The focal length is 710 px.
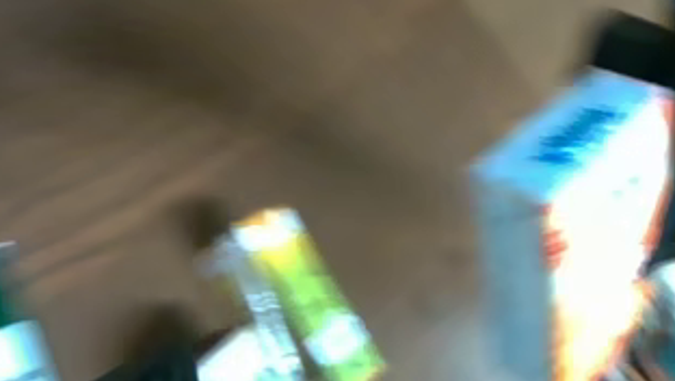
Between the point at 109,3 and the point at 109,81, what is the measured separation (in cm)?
7.1

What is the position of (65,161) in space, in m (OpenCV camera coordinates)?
(-0.168, -0.020, 0.483)

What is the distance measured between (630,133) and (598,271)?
0.121ft

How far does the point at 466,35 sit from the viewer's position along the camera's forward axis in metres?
0.915

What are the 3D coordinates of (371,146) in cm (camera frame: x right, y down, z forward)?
(3.4, -4.3, 68.4)

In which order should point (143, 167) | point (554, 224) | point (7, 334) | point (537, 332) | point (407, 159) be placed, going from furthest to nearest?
point (407, 159)
point (143, 167)
point (7, 334)
point (537, 332)
point (554, 224)

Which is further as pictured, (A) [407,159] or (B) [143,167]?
(A) [407,159]

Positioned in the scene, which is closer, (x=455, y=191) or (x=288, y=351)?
(x=288, y=351)

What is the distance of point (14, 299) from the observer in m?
0.395

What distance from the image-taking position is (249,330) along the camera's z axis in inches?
17.12

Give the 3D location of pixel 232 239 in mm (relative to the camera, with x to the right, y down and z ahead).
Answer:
(-65, 30, 481)

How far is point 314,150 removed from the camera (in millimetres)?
632

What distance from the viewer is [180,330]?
18.87 inches

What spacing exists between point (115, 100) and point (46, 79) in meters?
0.045

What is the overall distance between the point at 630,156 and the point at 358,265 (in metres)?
0.451

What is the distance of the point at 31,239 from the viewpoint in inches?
17.66

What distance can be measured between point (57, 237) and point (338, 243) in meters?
0.220

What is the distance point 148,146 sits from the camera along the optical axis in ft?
1.725

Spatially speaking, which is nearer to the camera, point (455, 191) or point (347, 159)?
point (347, 159)

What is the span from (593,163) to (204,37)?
502 millimetres

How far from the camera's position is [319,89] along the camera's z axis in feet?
2.209

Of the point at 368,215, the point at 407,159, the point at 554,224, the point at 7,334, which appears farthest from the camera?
the point at 407,159

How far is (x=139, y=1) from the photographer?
58.2 cm
